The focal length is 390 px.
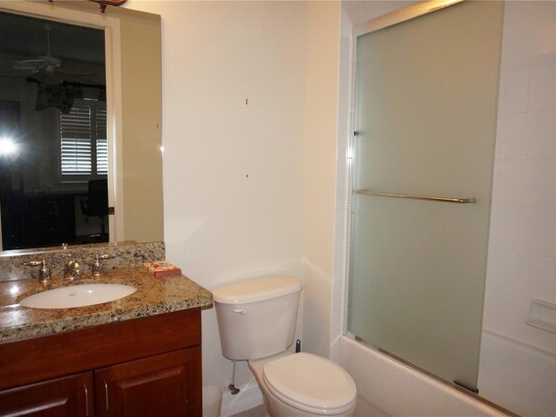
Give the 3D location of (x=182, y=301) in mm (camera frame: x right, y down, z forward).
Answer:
(-315, 308, 1284)

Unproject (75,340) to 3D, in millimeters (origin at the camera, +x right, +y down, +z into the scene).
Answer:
(-588, 385, 1128)

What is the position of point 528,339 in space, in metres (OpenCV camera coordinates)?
(1.23, 0.65, 1.91)

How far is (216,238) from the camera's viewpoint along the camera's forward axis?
1.93 m

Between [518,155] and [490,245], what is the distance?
1.55ft

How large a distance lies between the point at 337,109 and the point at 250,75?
1.56 feet

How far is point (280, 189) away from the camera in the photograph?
2.12 meters

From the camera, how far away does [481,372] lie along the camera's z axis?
1.97m

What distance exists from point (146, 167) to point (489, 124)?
4.93 feet

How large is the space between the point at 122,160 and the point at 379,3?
56.5 inches

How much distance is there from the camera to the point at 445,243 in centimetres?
184

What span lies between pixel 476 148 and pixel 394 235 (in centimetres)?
58

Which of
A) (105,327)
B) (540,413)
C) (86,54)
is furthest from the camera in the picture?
(540,413)

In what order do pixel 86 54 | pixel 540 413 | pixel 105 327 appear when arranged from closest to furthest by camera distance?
pixel 105 327 → pixel 86 54 → pixel 540 413

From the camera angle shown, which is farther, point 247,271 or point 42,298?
point 247,271

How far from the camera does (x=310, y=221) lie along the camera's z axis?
2.18 metres

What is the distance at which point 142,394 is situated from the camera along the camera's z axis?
1258mm

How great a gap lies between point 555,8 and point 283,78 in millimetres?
1260

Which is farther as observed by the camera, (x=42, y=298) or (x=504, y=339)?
(x=504, y=339)

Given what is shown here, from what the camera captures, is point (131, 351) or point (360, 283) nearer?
point (131, 351)

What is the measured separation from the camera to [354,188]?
7.01ft

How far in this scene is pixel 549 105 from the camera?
1.77 meters

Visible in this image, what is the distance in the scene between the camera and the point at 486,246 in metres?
1.71
